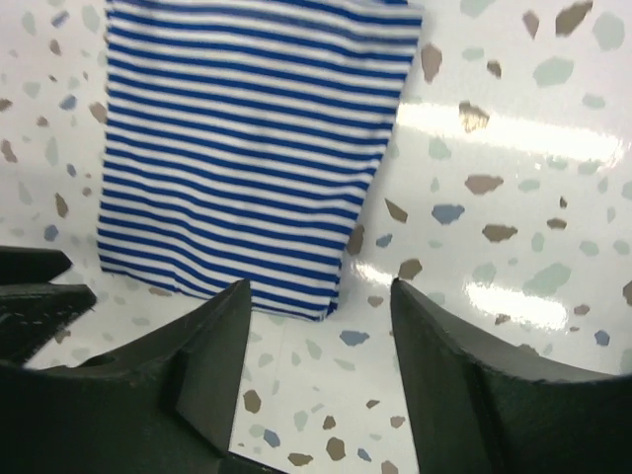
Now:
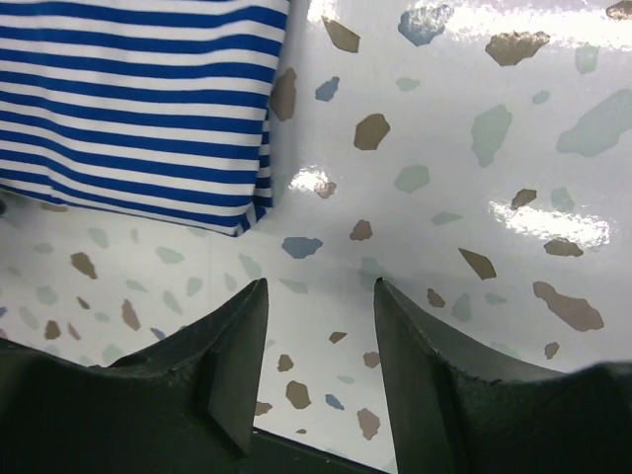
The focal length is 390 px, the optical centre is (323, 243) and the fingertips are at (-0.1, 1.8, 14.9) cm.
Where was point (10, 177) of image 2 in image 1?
[144, 270]
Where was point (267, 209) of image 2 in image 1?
[334, 310]
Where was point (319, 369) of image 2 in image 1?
[355, 428]
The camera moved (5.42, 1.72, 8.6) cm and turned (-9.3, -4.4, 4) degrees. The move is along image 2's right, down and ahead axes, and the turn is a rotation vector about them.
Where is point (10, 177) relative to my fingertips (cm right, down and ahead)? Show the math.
Same point in image 1: (144, 270)
Lens distortion: small
With the camera's turn undone = (144, 270) rotated by (9.3, 4.4, -4) degrees = (179, 218)
Shift in x = 179 - 10 = 169 px
Pixels from centre = 179 - 323 = -144 px
Depth = (focal length * move right - pixels from centre * move ahead) / shift = (390 * 5.42 - (-144) * 8.6) / 169 = (2113.8 - (-1238.4)) / 169 = 3352.2 / 169 = 19.8 cm
Right of the camera ~ -16.2 cm
Down from the camera ~ -3.4 cm
Offset = (right, down, depth) - fingertips = (-16.2, -3.4, 19.8) - (-0.1, 1.8, 14.9) = (-16.1, -5.2, 4.9) cm
If I closed now, would that point be between the fingertips? no
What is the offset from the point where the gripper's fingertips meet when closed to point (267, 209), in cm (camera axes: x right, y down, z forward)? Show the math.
Same point in image 1: (334, 310)
Lens distortion: small
With the camera's turn undone = (334, 310) rotated by (9.3, 4.4, -4) degrees = (366, 244)
Shift in x = 366 - 267 = 99 px
Pixels from centre = 366 - 323 = 43 px
Depth = (focal length * move right - pixels from centre * move ahead) / shift = (390 * 5.42 - 43 * 8.6) / 99 = (2113.8 - 369.8) / 99 = 1744 / 99 = 17.6 cm
Right of the camera = (x - centre x) * depth / focal length = (267 - 323) * 17.6 / 390 = -2.5 cm
Down from the camera = (y - centre y) * depth / focal length = (209 - 243) * 17.6 / 390 = -1.5 cm
Offset = (right, down, depth) - fingertips = (-2.5, -1.5, 17.6) - (-0.1, 1.8, 14.9) = (-2.4, -3.3, 2.7) cm
If I closed now, would that point be between the fingertips? no
